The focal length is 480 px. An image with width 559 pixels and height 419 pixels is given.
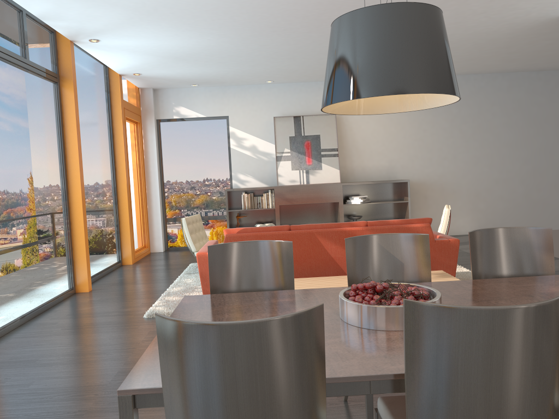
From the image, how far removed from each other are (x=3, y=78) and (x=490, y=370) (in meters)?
5.07

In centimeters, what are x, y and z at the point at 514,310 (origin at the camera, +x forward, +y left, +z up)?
(124, -60, -27)

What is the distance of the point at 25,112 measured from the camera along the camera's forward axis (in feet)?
16.9

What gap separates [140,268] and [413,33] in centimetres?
668

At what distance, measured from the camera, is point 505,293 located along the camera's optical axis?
92.1 inches

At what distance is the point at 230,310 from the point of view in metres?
2.29

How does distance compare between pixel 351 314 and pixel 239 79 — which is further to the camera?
pixel 239 79

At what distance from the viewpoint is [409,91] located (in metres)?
1.74

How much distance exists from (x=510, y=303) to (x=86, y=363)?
3.00 metres

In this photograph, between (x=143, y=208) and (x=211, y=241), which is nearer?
(x=211, y=241)

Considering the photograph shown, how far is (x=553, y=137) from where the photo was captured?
9.57 m

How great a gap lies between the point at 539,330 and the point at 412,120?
8690 mm

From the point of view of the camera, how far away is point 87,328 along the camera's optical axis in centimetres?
455

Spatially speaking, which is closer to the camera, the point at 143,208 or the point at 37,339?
the point at 37,339

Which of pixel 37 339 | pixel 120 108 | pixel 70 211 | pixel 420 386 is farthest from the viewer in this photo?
pixel 120 108

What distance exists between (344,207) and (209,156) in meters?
2.83

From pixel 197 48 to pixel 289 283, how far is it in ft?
15.9

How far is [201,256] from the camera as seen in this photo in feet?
15.5

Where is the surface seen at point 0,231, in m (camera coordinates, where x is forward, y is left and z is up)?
(4.56, 2.63, -0.24)

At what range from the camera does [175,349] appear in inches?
51.0

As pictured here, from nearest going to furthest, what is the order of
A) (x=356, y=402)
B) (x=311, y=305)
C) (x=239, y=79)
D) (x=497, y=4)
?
(x=311, y=305)
(x=356, y=402)
(x=497, y=4)
(x=239, y=79)

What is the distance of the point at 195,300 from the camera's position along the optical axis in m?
2.52

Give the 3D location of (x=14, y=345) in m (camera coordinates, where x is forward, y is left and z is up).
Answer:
(4.16, 2.28, -1.21)
